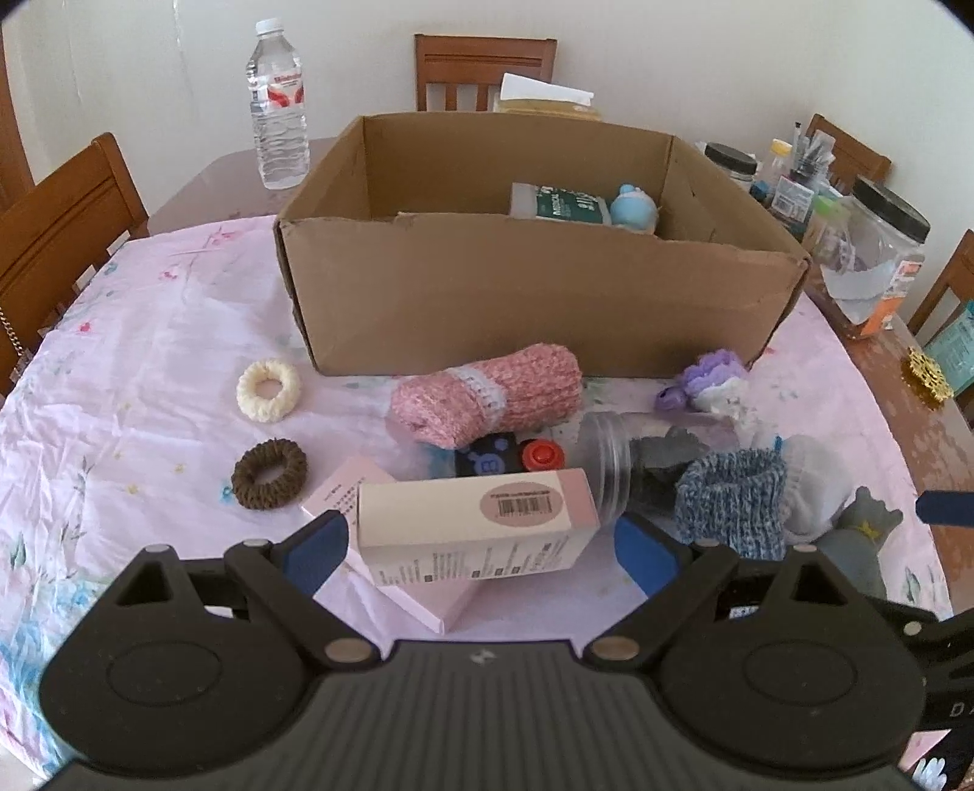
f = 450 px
### Considering only the rolled pink sock @ column 487, row 392 and the white packet @ column 561, row 201, is the rolled pink sock @ column 487, row 392 in the foreground or the background? Answer in JSON.
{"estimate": "the foreground"}

### If the camera's near clipping plane were pushed steadily outward, which of the white packet @ column 561, row 201 or the rolled pink sock @ column 487, row 392 would get clipped first? Answer in JSON.
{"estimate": "the rolled pink sock"}

